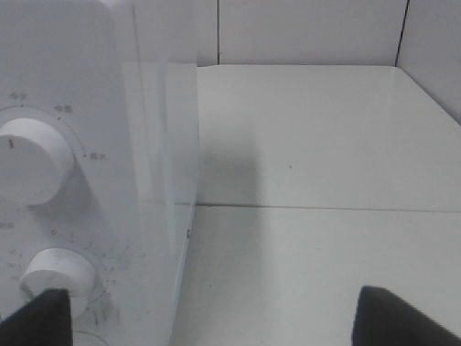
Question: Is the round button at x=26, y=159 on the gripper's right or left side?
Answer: left

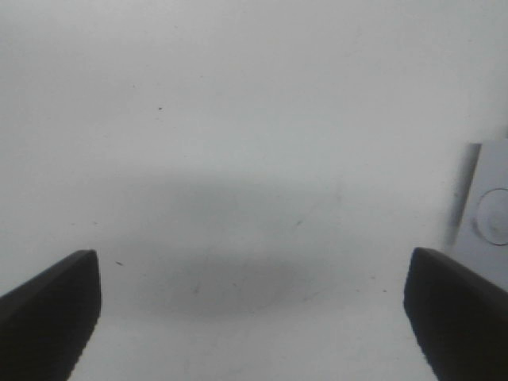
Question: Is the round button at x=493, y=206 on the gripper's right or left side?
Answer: right

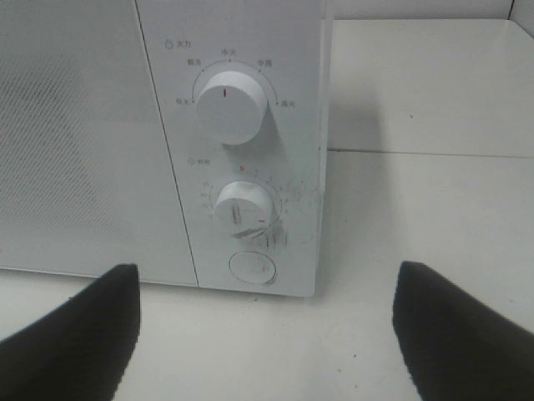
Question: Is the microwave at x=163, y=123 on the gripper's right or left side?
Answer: left

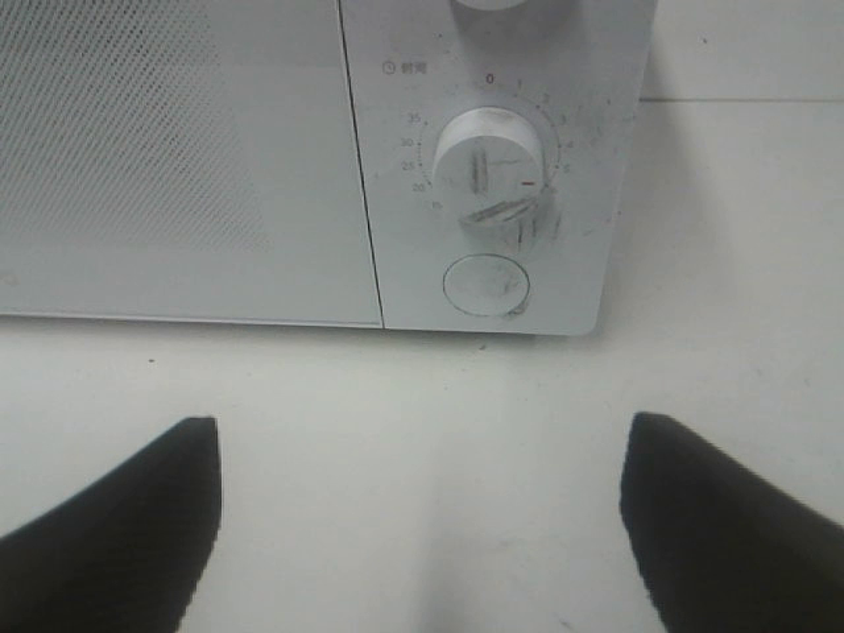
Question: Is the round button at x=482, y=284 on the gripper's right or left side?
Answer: right

